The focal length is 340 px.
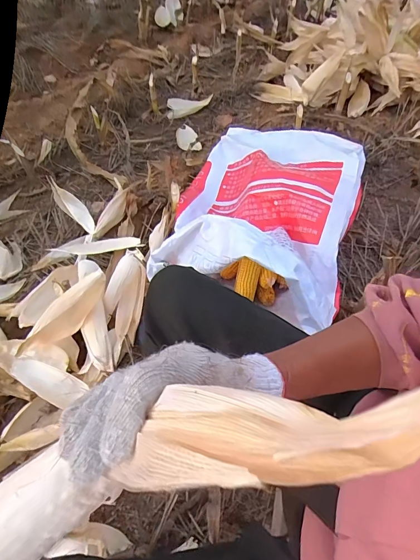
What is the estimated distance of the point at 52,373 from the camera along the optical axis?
794 millimetres

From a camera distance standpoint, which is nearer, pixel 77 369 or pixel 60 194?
pixel 77 369

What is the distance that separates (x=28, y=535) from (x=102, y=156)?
1.496 m

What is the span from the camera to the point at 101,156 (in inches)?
58.81

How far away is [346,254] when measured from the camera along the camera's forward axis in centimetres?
99.2

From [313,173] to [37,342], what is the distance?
33.17 inches

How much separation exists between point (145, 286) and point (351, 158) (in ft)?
2.277

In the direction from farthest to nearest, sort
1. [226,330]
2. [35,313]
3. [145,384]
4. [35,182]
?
[35,182] > [35,313] > [226,330] > [145,384]

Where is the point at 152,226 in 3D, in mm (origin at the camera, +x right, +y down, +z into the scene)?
(-194, -181, 1156)

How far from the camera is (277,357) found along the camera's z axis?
27.8 cm

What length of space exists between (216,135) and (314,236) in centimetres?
88.4

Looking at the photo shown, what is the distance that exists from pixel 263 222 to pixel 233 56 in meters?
1.495

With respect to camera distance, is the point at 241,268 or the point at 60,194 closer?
the point at 241,268

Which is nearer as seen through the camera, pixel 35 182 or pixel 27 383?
pixel 27 383

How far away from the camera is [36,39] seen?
2080 millimetres

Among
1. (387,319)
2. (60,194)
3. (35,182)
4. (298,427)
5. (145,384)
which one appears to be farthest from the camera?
(35,182)

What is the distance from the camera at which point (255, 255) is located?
63.3cm

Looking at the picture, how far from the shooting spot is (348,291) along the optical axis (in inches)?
36.63

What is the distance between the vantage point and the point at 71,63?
207.6 cm

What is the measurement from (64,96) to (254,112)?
0.930 m

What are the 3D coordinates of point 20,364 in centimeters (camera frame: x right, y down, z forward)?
(-44.1, 19.7, 79.7)

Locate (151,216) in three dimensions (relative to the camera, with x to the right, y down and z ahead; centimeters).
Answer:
(-19.7, -21.6, 116.4)

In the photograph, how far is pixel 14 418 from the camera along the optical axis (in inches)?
30.22
